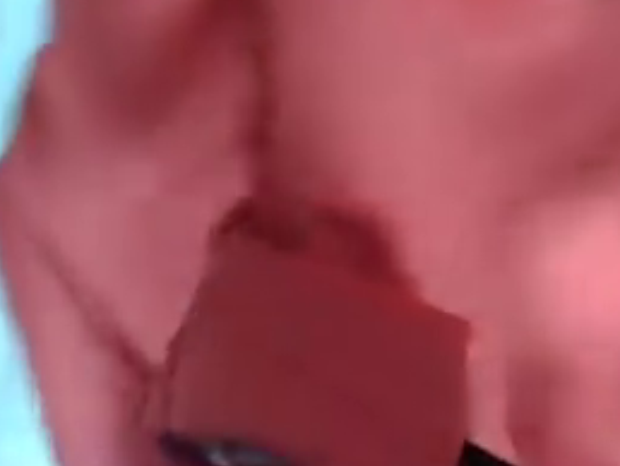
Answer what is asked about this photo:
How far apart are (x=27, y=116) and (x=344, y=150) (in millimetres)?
41

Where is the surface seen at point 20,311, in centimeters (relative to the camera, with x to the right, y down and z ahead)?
(-3.8, 1.1, 15.3)

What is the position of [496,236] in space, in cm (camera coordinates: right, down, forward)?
(2.4, 0.0, 14.2)

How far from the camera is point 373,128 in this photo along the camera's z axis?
13.6 centimetres

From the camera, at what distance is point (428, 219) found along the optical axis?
141 mm

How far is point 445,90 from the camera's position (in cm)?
13.6

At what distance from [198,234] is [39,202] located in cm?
2.0

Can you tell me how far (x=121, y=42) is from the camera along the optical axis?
13.8 centimetres

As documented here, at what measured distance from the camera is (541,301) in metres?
0.144

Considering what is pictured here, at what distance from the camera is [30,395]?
16.3cm

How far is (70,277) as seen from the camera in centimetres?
14.6

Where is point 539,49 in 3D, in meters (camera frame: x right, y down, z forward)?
(0.029, -0.023, 0.135)

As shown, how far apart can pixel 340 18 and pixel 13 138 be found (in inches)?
1.84

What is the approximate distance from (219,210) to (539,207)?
4.1cm

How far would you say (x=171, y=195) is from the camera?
142 millimetres

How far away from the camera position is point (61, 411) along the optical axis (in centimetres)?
15.4

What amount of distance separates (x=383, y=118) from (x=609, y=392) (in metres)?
0.051

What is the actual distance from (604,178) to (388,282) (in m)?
0.031
